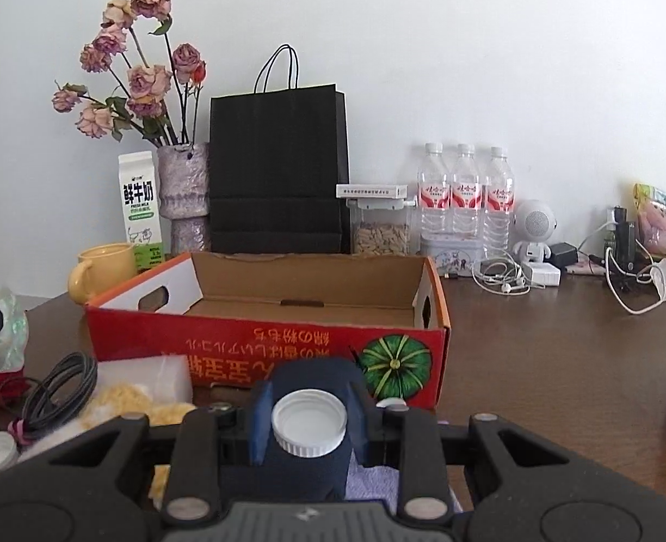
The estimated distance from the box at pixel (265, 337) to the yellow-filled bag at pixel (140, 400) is 0.113 m.
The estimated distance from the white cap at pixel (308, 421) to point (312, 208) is 0.611 m.
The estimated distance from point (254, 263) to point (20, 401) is 0.342 m.
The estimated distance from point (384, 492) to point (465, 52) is 0.772 m.
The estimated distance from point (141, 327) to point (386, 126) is 0.611 m.
